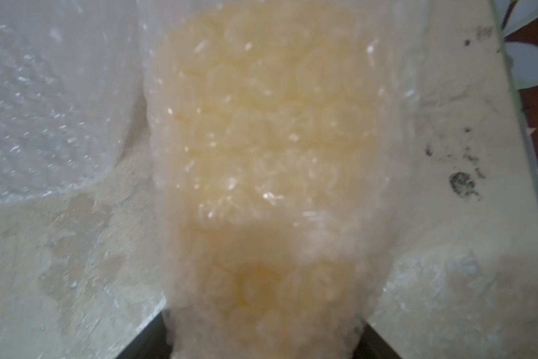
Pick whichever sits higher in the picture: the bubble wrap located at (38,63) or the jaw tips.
In the picture, the bubble wrap located at (38,63) appears higher than the jaw tips.
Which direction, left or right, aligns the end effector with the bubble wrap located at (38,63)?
I'd say left.
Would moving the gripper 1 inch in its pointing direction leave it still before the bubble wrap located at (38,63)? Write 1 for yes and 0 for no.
1
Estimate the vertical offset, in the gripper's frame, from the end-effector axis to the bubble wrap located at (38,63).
Move 9.2 cm up.
